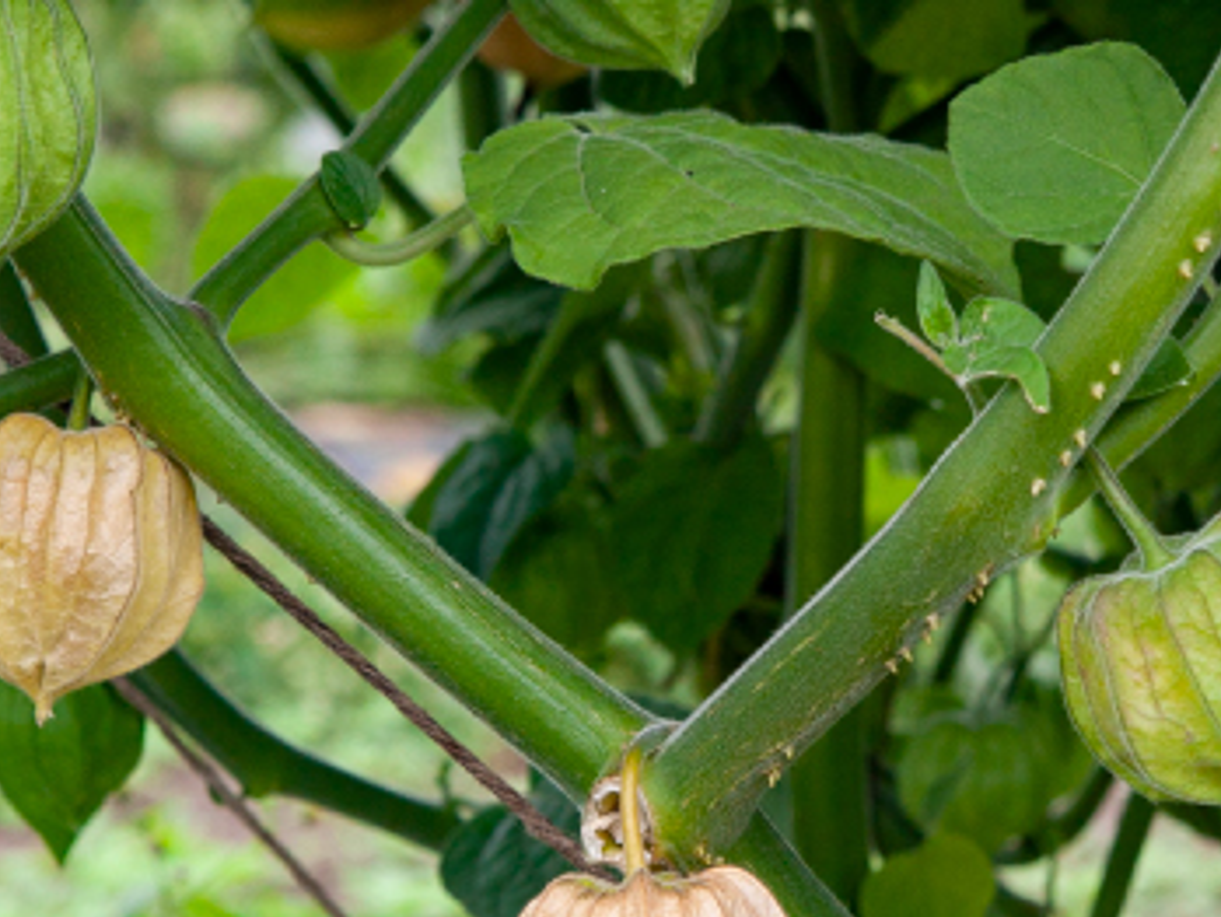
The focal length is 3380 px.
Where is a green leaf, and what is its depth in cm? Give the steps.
Position in the image: (715, 197)
Edges: (463, 176), (1009, 246)
Span in pixels = sqrt((1009 - 463)**2 + (246 - 176)**2) = 550 px
Actual span ~ 6.9 cm
Depth = focal length * actual span / span in pixels = 3380 * 6.9 / 550 = 42.4 cm
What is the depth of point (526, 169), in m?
0.42
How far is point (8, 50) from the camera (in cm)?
43.0
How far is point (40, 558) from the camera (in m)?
0.45
